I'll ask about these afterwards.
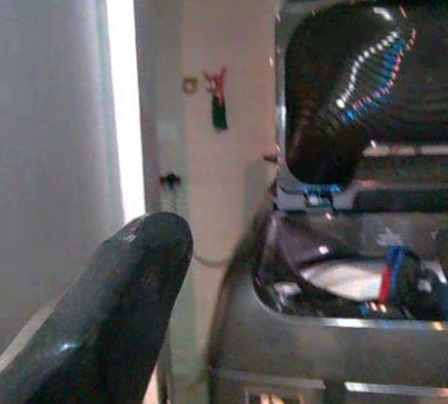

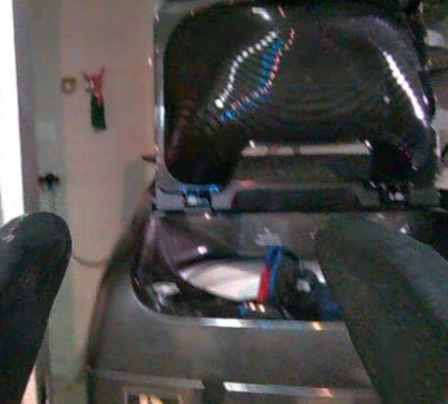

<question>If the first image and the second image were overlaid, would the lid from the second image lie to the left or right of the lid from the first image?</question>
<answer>left</answer>
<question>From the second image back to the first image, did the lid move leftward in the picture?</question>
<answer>no</answer>
